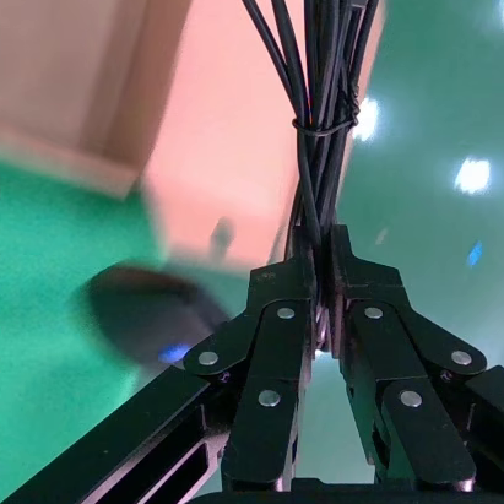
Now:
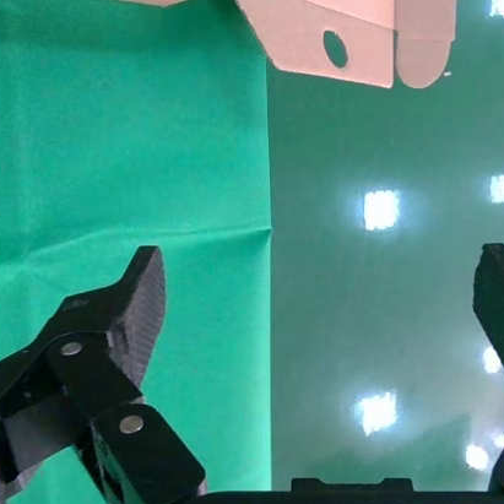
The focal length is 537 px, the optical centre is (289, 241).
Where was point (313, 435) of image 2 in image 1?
out of view
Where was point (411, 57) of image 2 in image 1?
hidden
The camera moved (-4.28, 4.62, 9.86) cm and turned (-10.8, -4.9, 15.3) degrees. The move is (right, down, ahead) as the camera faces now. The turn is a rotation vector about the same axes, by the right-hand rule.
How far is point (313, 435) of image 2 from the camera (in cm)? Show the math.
Same point in image 1: out of view, so can't triangulate
Depth by eye ≈ 41.9 cm
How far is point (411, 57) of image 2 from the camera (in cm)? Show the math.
Same point in image 1: hidden, so can't triangulate
Depth by eye ≈ 41.6 cm
